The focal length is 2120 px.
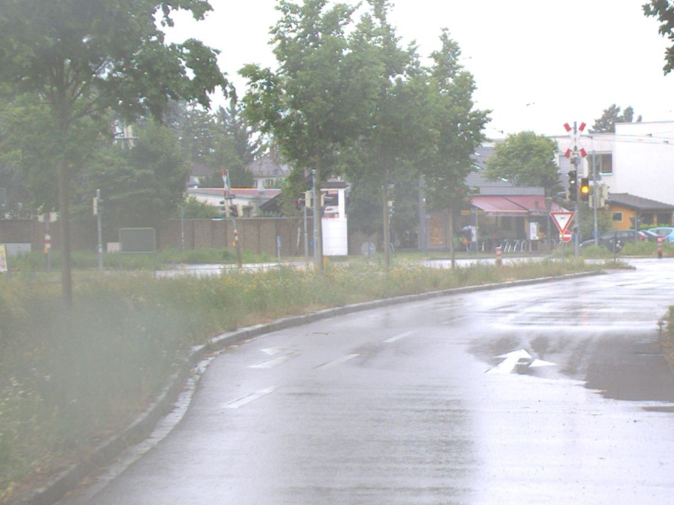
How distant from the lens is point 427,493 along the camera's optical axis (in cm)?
1256

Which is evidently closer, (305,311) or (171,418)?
(171,418)

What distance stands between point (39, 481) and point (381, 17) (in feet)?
129

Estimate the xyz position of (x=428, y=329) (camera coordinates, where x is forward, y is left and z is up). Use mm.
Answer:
(32183, -1387, -1170)

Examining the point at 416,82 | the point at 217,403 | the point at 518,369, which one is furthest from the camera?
the point at 416,82

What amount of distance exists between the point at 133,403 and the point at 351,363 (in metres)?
8.37

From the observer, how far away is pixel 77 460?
12.7 metres

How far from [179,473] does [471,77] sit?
1741 inches

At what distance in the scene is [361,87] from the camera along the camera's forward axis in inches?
1711

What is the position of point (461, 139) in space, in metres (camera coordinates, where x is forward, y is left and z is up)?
(56.45, -3.32, 2.99)

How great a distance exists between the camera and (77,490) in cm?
1199

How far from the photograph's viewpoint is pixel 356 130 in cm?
4330

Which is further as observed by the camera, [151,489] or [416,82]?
[416,82]

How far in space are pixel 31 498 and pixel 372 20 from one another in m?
32.7

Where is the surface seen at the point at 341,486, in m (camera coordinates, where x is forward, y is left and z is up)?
(12.63, -0.03, -1.39)

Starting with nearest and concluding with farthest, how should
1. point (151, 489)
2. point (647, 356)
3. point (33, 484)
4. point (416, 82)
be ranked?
1. point (33, 484)
2. point (151, 489)
3. point (647, 356)
4. point (416, 82)

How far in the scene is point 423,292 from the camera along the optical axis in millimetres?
46365

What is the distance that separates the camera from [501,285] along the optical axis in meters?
54.8

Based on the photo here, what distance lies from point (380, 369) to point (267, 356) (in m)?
2.42

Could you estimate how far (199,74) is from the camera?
76.1ft

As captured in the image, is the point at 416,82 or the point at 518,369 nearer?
the point at 518,369

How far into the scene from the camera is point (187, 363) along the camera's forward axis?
20223mm

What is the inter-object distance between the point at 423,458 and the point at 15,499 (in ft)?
15.8
